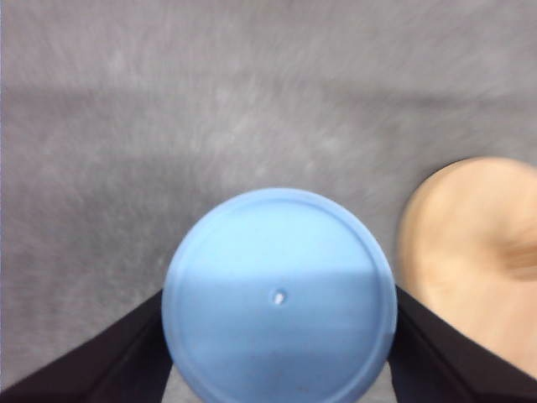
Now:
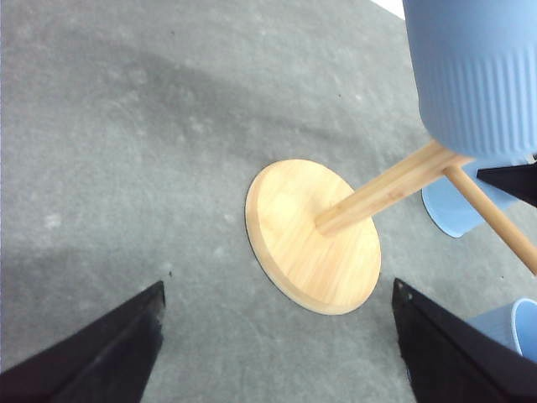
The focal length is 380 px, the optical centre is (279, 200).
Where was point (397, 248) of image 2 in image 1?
out of view
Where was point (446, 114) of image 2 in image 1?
out of view
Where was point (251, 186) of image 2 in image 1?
[405, 218]
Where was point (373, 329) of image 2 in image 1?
out of view
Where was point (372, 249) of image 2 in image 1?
out of view
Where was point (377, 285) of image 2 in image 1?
out of view
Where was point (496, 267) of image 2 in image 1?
out of view
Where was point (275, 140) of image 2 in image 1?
[435, 135]
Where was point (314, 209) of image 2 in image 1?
[499, 239]
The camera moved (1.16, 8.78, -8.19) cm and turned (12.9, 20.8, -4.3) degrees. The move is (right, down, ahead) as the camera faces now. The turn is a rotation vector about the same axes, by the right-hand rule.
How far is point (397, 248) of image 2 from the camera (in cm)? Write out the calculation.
In image 1: out of view, so can't triangulate
Depth by eye ≈ 42.9 cm
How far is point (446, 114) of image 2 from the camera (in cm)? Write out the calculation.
In image 1: out of view, so can't triangulate
Depth by eye ≈ 19.1 cm
